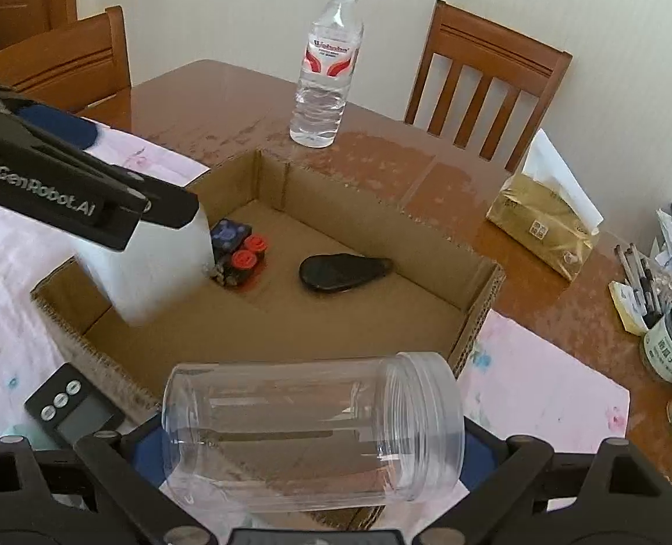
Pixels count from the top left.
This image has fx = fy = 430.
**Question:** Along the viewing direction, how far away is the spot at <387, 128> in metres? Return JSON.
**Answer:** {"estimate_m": 0.626}

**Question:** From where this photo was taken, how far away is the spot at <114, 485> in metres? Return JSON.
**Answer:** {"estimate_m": 0.063}

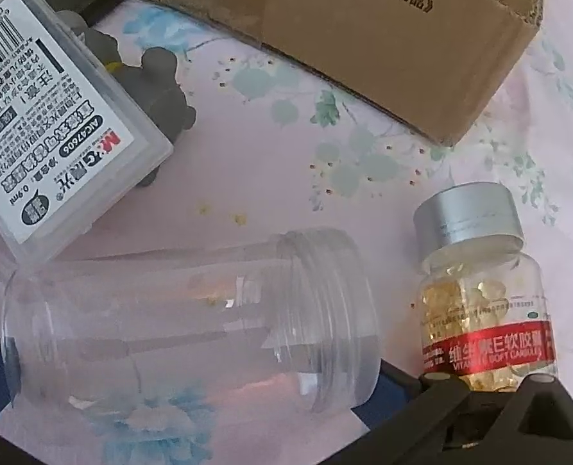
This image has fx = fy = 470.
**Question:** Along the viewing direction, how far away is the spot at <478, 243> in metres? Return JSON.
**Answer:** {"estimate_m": 0.146}

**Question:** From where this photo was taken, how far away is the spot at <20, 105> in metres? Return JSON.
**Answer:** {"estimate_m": 0.121}

